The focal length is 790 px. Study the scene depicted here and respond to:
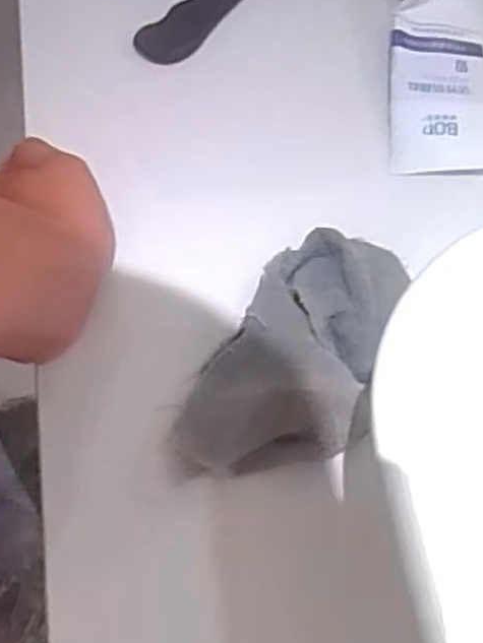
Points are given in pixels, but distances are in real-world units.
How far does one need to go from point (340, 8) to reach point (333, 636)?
39.9cm

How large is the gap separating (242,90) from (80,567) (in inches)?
17.40

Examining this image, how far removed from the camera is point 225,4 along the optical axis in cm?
50.2

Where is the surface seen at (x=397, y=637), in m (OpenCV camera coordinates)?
(0.064, 0.130, 0.333)

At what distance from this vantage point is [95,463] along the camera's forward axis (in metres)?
0.357

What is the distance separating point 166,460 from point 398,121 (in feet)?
0.723

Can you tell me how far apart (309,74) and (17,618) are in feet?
2.713

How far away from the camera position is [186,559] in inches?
13.54

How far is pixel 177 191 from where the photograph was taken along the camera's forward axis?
774 mm

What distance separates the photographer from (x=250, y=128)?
0.696 m

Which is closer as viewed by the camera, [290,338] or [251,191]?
[290,338]

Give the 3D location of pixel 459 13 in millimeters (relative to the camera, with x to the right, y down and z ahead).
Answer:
(131, -185, 460)

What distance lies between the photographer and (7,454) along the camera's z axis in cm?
119.6

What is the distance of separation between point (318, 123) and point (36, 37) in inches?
9.73

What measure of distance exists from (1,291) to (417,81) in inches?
10.03

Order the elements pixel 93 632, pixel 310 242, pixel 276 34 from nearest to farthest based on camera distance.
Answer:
pixel 93 632
pixel 310 242
pixel 276 34

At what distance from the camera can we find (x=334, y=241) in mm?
361

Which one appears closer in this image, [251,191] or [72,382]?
[72,382]

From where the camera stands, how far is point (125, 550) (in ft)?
1.126

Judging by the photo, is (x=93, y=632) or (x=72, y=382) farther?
(x=72, y=382)

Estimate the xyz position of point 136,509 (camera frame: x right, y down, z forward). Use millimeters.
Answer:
(-44, 80, 346)

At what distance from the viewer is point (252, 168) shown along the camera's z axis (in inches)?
28.86

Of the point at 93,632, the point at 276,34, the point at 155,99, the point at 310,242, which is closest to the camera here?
the point at 93,632
